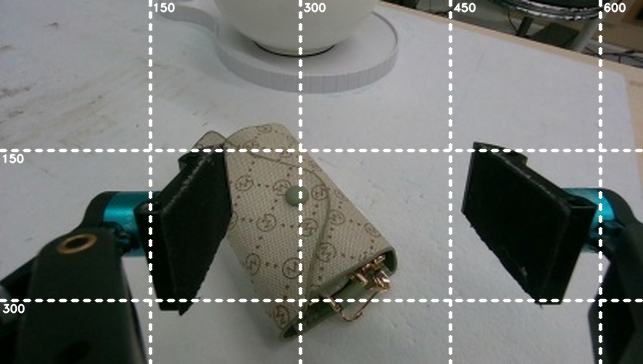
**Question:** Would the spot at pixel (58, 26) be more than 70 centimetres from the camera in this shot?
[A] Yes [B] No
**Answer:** B

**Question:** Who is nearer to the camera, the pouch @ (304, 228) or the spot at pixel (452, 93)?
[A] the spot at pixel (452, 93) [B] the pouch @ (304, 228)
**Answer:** B

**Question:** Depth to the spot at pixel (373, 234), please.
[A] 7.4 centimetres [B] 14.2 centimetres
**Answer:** B

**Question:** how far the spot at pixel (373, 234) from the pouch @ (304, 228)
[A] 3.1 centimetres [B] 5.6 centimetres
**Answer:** A

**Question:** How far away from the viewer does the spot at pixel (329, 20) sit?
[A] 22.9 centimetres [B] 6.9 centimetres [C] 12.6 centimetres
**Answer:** A

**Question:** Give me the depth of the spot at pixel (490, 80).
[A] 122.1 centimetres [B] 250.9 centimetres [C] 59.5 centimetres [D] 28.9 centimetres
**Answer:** D

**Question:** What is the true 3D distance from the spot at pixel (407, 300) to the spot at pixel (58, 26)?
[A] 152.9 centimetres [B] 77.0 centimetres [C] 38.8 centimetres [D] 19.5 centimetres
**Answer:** C

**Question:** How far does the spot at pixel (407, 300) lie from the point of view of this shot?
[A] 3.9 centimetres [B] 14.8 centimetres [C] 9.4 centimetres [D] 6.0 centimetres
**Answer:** B

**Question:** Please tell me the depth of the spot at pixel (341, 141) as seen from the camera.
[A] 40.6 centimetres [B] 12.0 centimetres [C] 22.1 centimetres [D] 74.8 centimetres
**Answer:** C

